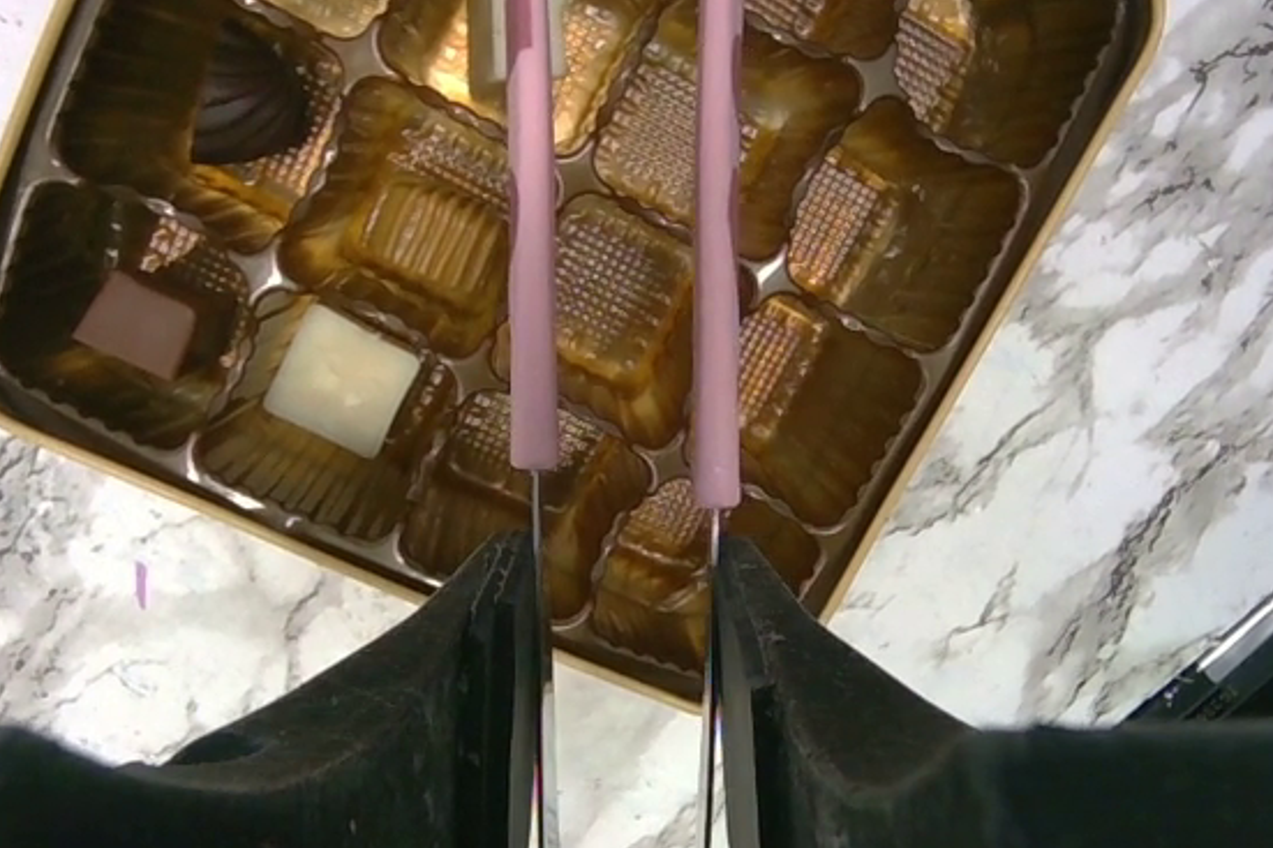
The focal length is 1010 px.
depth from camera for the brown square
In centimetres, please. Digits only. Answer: 19.8
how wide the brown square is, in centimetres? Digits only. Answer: 1.9
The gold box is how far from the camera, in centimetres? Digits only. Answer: 24.8
